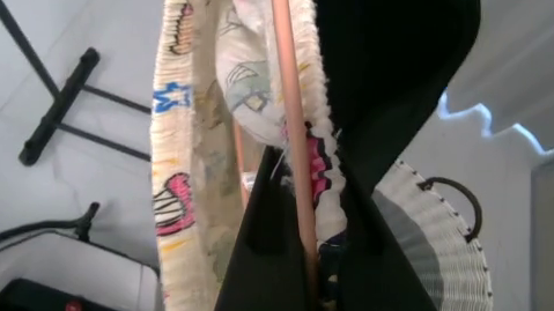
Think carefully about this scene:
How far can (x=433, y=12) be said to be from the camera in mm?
315

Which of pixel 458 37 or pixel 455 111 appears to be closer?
pixel 458 37

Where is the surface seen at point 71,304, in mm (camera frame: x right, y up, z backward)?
(-399, -289, -718)

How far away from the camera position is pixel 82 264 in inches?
29.57

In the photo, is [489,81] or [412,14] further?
[489,81]

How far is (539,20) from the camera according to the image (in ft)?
3.257

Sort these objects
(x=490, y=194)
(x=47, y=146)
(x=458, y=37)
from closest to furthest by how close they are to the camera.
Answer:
(x=458, y=37), (x=47, y=146), (x=490, y=194)

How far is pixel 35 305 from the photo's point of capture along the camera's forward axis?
2.340 ft

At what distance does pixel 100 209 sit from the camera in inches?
40.72

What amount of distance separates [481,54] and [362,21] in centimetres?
96.7

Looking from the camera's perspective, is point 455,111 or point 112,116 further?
point 455,111

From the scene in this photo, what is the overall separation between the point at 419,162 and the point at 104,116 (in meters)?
1.041

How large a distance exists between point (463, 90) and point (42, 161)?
53.54 inches

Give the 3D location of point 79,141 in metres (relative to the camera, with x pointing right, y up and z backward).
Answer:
(-0.579, 0.041, -1.083)

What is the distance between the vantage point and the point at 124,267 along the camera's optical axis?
0.769m

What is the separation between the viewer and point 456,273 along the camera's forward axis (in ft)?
2.589

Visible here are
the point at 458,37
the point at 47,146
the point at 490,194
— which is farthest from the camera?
the point at 490,194

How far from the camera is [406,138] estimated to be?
38.9 cm

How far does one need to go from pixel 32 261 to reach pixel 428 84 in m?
0.776

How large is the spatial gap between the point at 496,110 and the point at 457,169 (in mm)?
254

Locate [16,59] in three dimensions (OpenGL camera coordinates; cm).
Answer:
(-79.7, 29.4, -111.8)

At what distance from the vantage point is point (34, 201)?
39.42 inches

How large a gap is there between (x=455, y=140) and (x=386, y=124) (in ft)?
3.642
